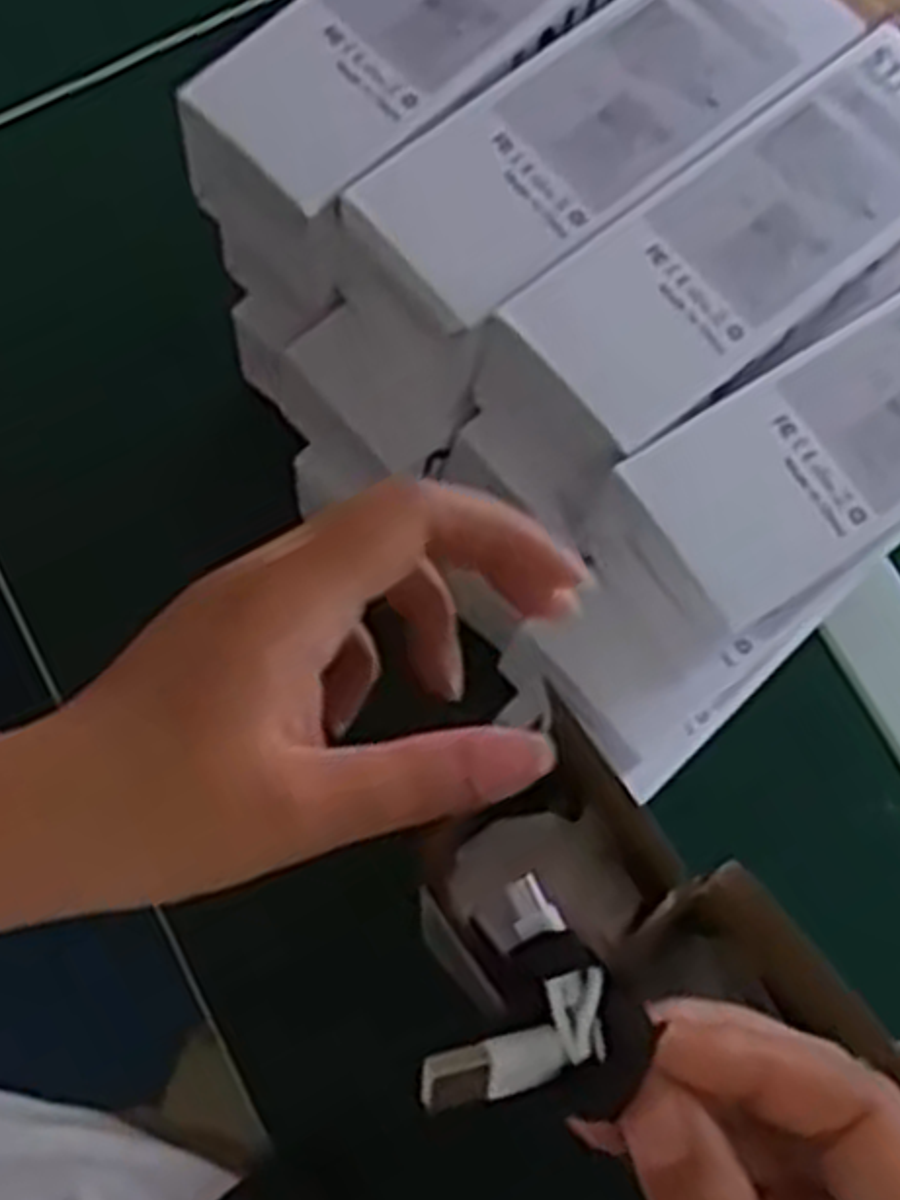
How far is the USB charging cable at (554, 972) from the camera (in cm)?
27.3
